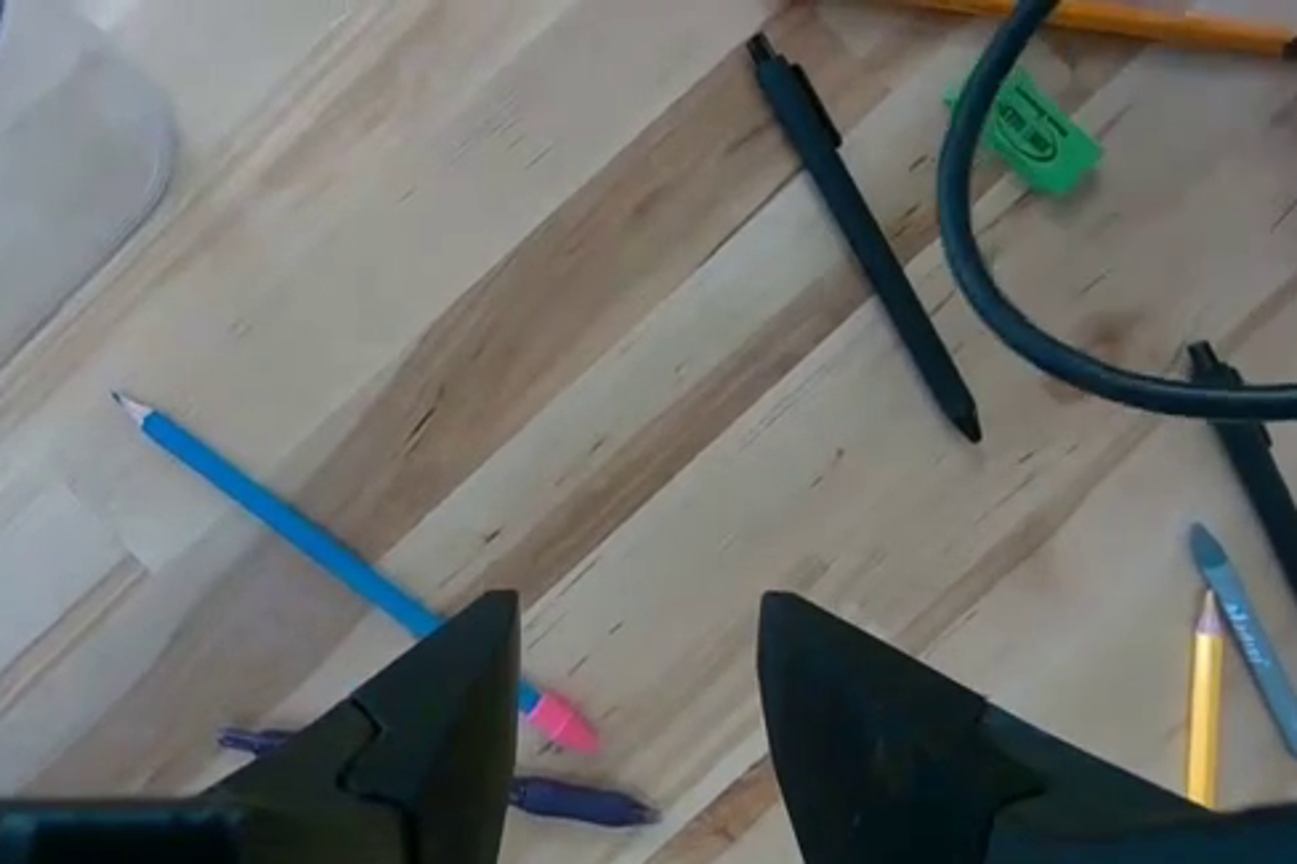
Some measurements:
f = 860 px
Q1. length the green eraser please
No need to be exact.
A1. About 4cm

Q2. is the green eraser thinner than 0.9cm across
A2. No

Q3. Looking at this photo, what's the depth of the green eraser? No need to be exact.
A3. About 27cm

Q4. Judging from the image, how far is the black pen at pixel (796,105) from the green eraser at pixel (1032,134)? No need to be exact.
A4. About 8cm

